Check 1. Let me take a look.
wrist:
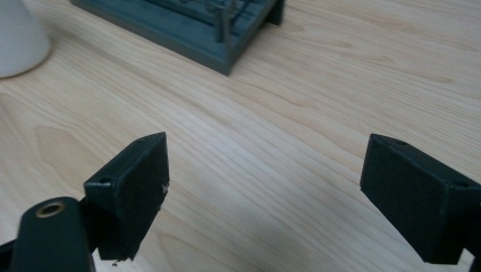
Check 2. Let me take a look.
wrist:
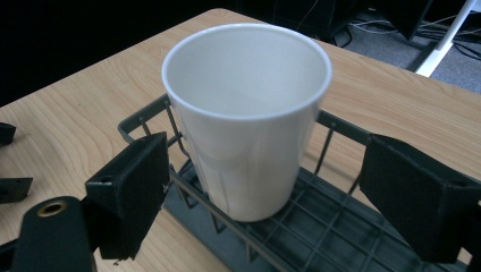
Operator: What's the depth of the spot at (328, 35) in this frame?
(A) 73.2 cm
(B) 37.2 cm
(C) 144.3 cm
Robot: (C) 144.3 cm
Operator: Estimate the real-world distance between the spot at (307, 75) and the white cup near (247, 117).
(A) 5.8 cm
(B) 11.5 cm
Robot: (A) 5.8 cm
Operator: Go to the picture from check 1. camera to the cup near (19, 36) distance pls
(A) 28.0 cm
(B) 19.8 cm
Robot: (B) 19.8 cm
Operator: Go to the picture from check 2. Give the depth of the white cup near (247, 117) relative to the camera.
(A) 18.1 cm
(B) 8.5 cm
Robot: (B) 8.5 cm
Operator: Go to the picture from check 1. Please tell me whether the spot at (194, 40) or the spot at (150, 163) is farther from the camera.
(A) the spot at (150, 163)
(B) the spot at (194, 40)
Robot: (B) the spot at (194, 40)
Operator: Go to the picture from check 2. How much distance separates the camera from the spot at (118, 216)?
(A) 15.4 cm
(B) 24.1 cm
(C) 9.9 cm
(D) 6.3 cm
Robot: (D) 6.3 cm
